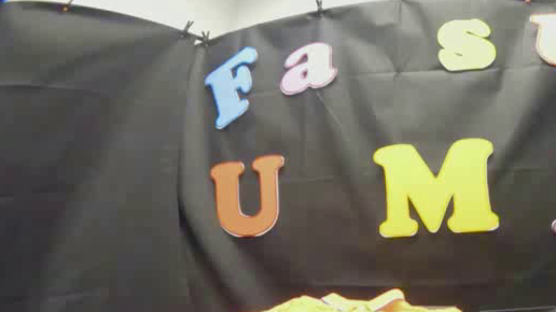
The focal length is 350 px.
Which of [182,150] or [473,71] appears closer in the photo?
[473,71]

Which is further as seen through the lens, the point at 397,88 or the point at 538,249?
the point at 397,88

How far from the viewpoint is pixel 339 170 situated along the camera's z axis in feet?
3.681

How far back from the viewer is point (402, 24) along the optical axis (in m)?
1.129

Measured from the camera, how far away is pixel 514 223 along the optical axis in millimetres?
797

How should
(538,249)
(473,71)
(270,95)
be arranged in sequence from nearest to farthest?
(538,249), (473,71), (270,95)

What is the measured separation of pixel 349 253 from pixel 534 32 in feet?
3.507

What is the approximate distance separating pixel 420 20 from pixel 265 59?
614 mm

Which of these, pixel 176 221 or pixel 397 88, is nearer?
pixel 397 88

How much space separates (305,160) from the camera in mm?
1197

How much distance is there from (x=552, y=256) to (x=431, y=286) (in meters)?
0.391

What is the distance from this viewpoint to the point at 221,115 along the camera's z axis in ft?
4.708

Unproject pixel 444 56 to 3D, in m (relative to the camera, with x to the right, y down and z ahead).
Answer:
(0.498, -0.401, 1.017)

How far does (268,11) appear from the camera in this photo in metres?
1.578

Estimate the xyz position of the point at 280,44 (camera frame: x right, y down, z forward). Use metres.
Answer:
(-0.036, -0.520, 1.375)

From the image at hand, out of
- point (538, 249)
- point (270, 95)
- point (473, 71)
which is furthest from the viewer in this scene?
point (270, 95)

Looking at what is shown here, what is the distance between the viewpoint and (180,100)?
1.512 meters

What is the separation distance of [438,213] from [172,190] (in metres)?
1.037

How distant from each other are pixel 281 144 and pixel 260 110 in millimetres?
197

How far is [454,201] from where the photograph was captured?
90.1 cm

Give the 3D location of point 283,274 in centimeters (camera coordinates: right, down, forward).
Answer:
(0.3, 47.1, 117.7)

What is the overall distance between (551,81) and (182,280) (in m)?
1.552

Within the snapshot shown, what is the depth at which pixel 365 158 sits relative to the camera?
107.7 cm
